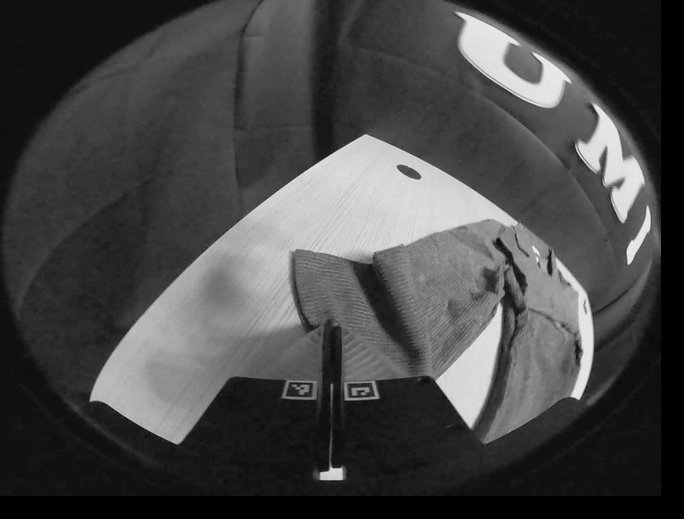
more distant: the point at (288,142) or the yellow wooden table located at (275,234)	the point at (288,142)
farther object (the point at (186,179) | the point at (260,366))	the point at (186,179)
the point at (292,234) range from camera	22.0cm
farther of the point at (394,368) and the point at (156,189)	the point at (156,189)
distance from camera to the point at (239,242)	19.7cm
